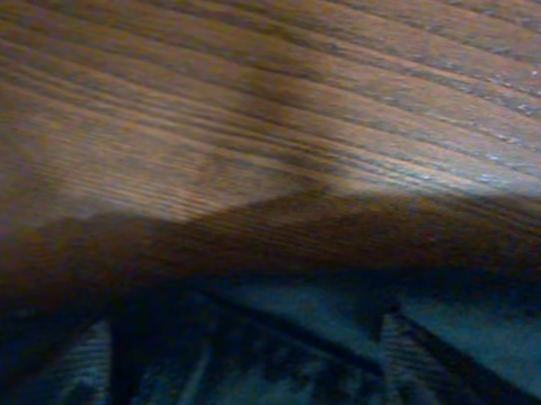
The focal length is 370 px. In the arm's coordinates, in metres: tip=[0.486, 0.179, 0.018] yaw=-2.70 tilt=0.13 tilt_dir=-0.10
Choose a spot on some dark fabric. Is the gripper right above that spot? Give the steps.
Dark fabric: at (259, 349)
Where the gripper would land: (245, 325)
Gap right in the picture ≈ 0.004 m
Gap up in the picture ≈ -0.005 m
Picture right, in the arm's axes = (cos(yaw), sin(yaw)) = (cos(-2.70), sin(-2.70)) = (-0.904, -0.427)
Picture up, in the arm's axes = (-sin(yaw), cos(yaw)) = (0.427, -0.904)
Move = gap right · picture right + gap up · picture up = 0.004 · (-0.904, -0.427) + (-0.005) · (0.427, -0.904) = (-0.006, 0.003) m
Target = tip + move = (0.486, 0.179) + (-0.006, 0.003) = (0.480, 0.182) m
Distance to move = √((-0.006)² + 0.003²) = 0.007 m
Lined up (within 0.02 m)? 0.007 < 0.02, so yes
